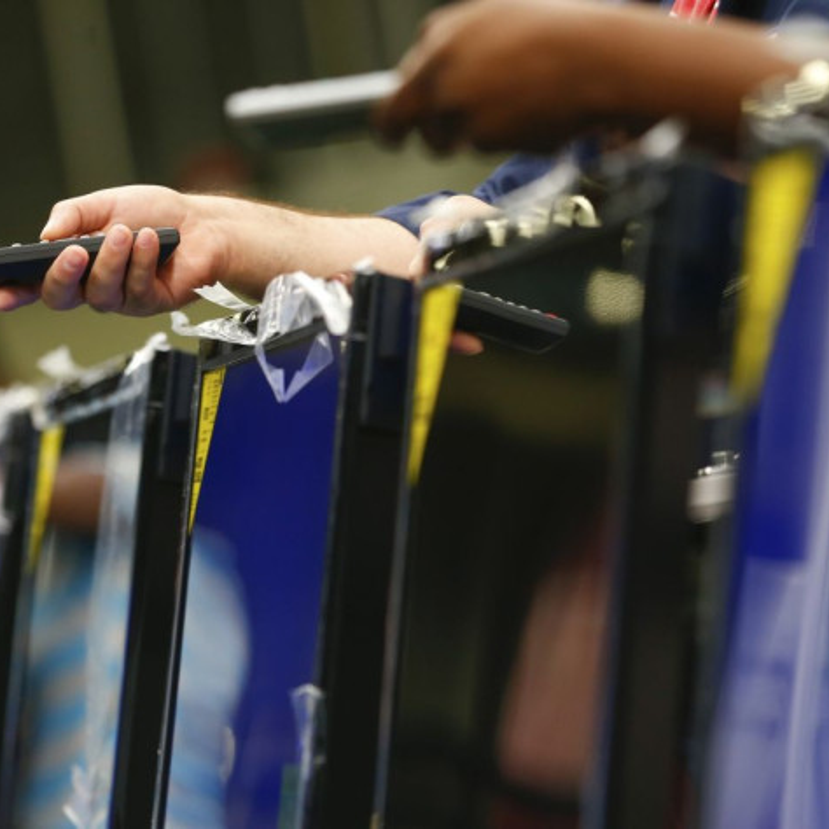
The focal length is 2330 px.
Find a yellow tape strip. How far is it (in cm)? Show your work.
Position in the image: (770, 259)
Endpoints: (742, 401), (791, 151)
Span in the image = sqrt((791 - 742)^2 + (401 - 151)^2) = 255 px
Real span ≈ 11.6 cm
Depth = focal length * real span / span in the image = 2330 * 11.6 / 255 = 106.0 cm
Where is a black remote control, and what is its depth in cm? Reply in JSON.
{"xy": [7, 263], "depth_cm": 143.9}
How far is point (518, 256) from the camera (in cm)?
120.7
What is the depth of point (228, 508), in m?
1.413
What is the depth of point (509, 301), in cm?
121.1
